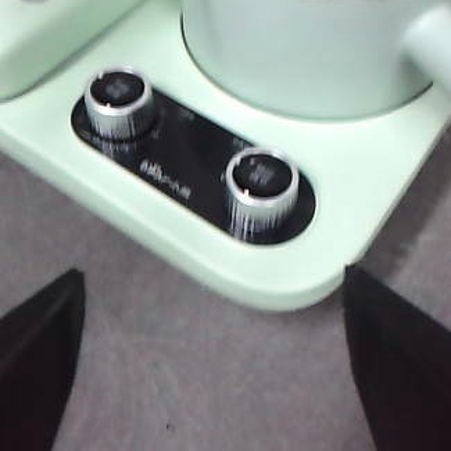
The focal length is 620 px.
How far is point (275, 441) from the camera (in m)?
0.277
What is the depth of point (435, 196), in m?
0.360
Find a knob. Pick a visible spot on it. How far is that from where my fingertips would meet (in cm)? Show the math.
Where the fingertips would meet: pixel (216, 288), depth ~ 12.3 cm
Knob: pixel (260, 175), depth ~ 27.7 cm
Forward = object depth - fingertip depth = 27.7 - 12.3 = 15.4 cm
Right of the fingertips ~ 2.1 cm
Down from the fingertips ~ -1.3 cm
Distance = sqrt(forward**2 + right**2 + down**2) = sqrt(15.4**2 + 2.1**2 + (-1.3)**2) = 15.6 cm
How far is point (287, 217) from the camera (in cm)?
28.2
